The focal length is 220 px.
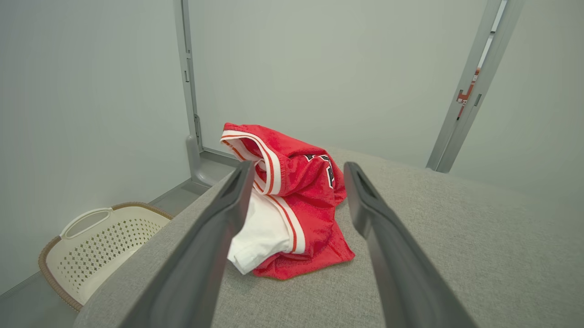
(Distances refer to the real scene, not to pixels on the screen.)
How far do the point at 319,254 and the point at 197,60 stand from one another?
966 millimetres

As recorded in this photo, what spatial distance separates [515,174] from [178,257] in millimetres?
931

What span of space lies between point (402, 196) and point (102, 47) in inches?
27.40

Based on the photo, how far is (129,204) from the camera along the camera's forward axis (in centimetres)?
61.5

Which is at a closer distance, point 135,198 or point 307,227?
point 307,227

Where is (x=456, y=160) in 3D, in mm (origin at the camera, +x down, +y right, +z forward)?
(12, 534, 710)

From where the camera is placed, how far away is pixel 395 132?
2.457ft

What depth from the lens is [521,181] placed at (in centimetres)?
65.4

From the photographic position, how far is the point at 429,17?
595 mm

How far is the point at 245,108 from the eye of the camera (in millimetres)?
943

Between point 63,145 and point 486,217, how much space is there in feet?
2.663

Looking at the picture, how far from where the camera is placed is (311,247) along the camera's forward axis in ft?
0.771

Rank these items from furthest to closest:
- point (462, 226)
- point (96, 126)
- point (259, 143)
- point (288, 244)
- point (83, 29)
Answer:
point (96, 126)
point (83, 29)
point (462, 226)
point (259, 143)
point (288, 244)

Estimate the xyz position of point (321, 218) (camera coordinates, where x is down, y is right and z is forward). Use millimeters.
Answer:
(72, 35, 261)

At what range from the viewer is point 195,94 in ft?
3.335

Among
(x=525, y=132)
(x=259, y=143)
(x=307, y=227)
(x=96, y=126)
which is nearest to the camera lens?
(x=307, y=227)

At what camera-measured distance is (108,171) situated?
1.877 ft

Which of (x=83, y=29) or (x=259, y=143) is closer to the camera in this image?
(x=259, y=143)

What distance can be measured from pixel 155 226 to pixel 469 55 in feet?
3.286

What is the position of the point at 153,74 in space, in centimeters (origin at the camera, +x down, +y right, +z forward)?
(-23.2, -39.0, 61.9)

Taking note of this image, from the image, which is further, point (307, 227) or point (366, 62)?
point (366, 62)

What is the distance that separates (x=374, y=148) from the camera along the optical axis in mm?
797

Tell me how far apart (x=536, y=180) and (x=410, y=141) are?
1.241ft
